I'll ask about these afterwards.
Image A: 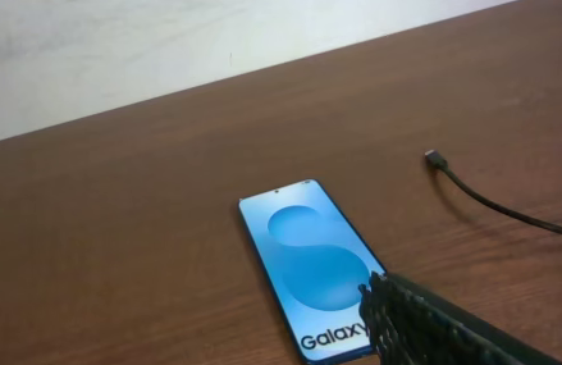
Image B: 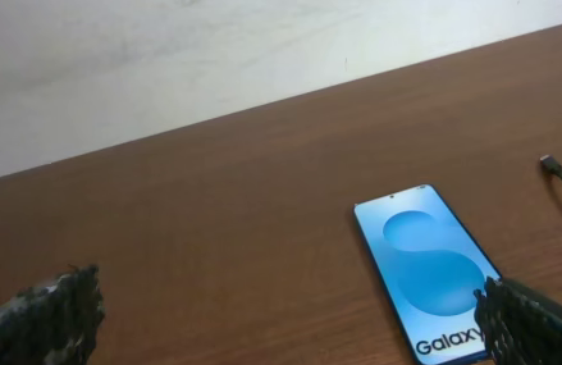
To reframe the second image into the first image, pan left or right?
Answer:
Right.
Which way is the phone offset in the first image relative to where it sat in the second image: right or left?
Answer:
Left.
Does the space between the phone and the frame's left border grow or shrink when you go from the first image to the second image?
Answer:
Grow.
